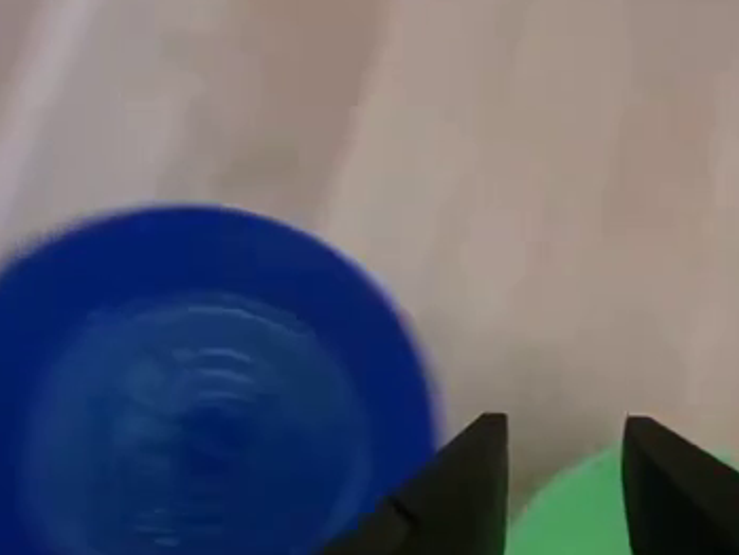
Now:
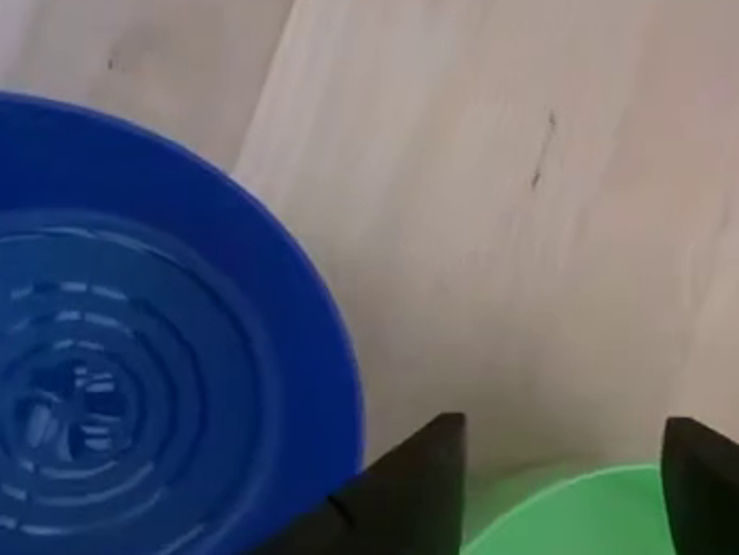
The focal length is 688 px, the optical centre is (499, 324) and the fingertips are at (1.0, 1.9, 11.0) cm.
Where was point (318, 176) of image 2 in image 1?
[379, 237]
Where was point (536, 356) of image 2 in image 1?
[560, 374]
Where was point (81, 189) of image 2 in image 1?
[218, 269]
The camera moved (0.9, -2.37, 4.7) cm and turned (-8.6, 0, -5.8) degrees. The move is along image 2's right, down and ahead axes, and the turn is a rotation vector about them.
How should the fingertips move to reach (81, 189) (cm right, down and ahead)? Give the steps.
Match in image 1: (218, 269)
Lens distortion: small
With the camera's turn undone = (218, 269) rotated by (8.6, 0, 5.8) degrees = (223, 134)
Parallax in x = 223 - 81 = 142 px
Pixels from centre = 223 - 499 = -276 px
Depth = (focal length * move right - pixels from centre * move ahead) / parallax = (688 * 0.9 - (-276) * 4.7) / 142 = (619.2 - (-1297.2)) / 142 = 1916.4 / 142 = 13.5 cm
Right of the camera = (x - centre x) * depth / focal length = (81 - 499) * 13.5 / 688 = -8.2 cm
Down from the camera = (y - centre y) * depth / focal length = (189 - 324) * 13.5 / 688 = -2.6 cm
Offset = (right, down, depth) - fingertips = (-8.2, -2.6, 13.5) - (1.0, 1.9, 11.0) = (-9.2, -4.5, 2.5) cm
Is that point where the fingertips would close? no
